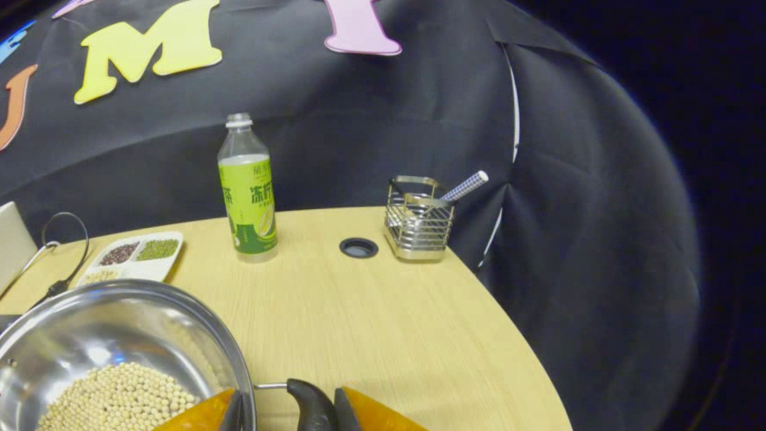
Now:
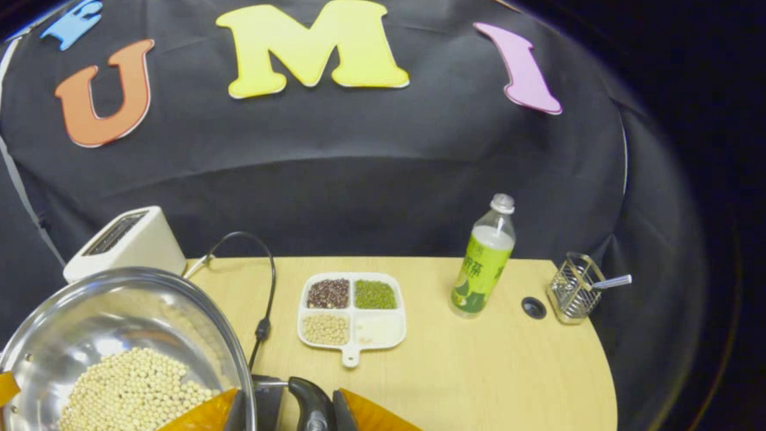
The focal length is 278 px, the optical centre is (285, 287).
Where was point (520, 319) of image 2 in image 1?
[338, 260]
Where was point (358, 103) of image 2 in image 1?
[176, 86]
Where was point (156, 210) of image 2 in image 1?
[8, 205]
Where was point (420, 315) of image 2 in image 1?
[199, 262]
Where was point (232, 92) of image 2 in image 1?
[76, 99]
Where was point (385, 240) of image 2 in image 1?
[211, 211]
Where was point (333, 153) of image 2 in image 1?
[149, 134]
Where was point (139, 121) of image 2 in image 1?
[14, 135]
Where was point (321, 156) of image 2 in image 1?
[139, 139]
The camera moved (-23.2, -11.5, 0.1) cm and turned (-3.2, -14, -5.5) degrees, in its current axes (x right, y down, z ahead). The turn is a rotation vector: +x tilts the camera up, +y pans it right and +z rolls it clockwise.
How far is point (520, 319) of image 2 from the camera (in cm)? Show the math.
In image 1: (338, 260)
Lens distortion: too large to triangulate
Estimated depth ~ 33.7 cm
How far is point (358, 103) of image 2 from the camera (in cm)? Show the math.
In image 1: (176, 86)
Lens distortion: too large to triangulate
Estimated depth ~ 41.3 cm
